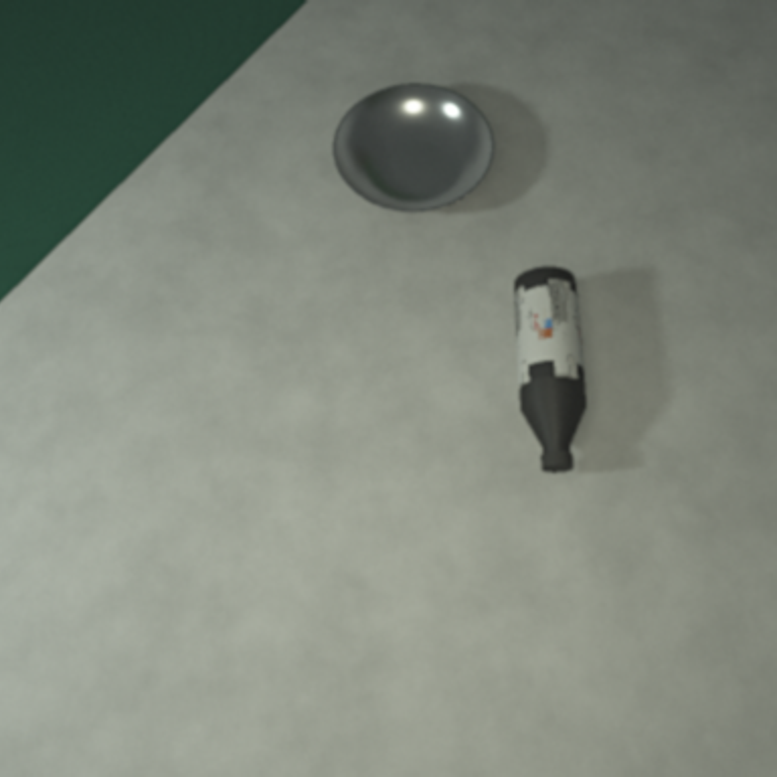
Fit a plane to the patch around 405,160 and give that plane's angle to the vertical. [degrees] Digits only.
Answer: 90
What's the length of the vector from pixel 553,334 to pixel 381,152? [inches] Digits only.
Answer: 13
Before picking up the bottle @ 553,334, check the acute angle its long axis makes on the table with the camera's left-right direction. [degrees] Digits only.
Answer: 89
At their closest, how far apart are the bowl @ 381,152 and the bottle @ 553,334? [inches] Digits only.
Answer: 4
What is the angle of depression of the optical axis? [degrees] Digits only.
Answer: 68
